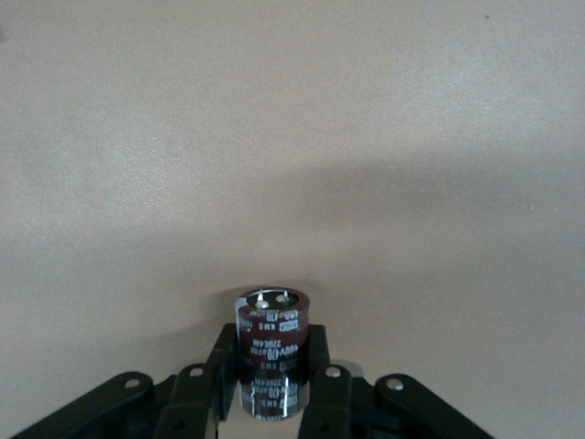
In camera coordinates, the capacitor at (x=270, y=351) has a depth of 12.7 cm.
Going straight from the capacitor at (x=270, y=351) to the surface at (x=558, y=198) covers 15.4 cm.
The surface at (x=558, y=198) has a depth from the camera of 16.9 cm.
The surface at (x=385, y=304) and the surface at (x=229, y=371) are 8.1 cm apart.
Between the surface at (x=385, y=304) and the surface at (x=229, y=371), the more distant from the lens is the surface at (x=385, y=304).
The camera sees the surface at (x=153, y=205) at a depth of 16.7 cm.
Measured from the camera, the surface at (x=218, y=48) is 15.8 cm away.
